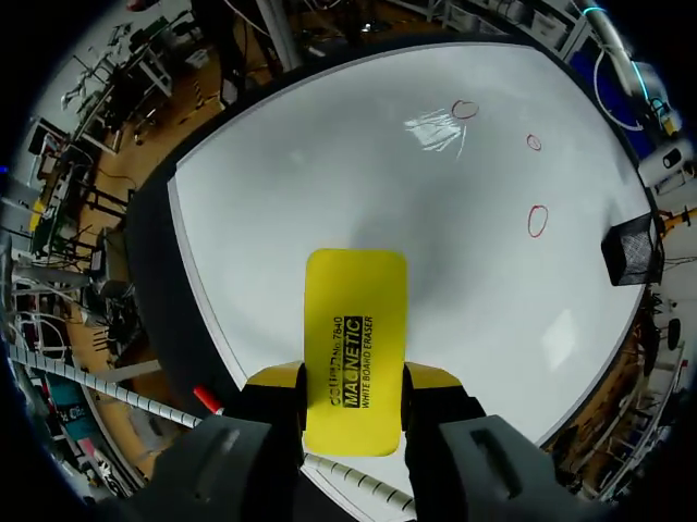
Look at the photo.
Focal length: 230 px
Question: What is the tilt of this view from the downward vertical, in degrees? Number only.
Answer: 10

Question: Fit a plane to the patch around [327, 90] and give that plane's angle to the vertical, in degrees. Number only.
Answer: 90

